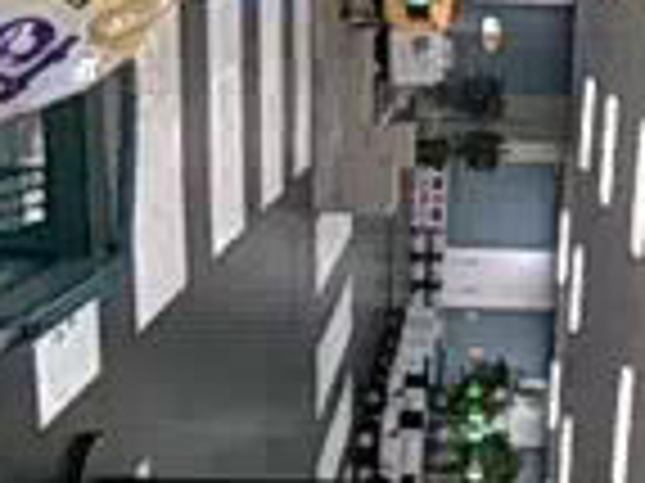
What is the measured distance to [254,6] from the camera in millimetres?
4759

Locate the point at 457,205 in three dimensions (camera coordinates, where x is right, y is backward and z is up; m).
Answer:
(1.622, -11.461, 0.426)

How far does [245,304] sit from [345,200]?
2.166 m

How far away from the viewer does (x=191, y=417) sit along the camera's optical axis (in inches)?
157.91

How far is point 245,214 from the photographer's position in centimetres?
475.2

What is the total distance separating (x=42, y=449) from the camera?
2.682 meters

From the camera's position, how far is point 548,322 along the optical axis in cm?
1139.5

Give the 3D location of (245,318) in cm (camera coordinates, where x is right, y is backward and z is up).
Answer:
(-34.1, -484.9, -36.8)

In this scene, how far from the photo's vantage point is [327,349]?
7.496 m

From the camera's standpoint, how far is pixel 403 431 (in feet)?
31.690

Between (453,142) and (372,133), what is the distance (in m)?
3.688

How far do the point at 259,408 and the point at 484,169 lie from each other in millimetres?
6658

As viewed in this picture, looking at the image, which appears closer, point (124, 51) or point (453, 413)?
point (124, 51)

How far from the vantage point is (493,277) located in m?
11.474

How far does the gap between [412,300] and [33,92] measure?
1139.0 cm

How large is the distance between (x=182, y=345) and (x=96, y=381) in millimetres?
839

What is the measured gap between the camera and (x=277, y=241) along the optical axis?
5.475 meters

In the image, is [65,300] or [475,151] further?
[475,151]

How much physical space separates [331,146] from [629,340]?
333.8cm

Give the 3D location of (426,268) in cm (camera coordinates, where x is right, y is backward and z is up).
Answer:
(126.7, -1162.8, -32.1)
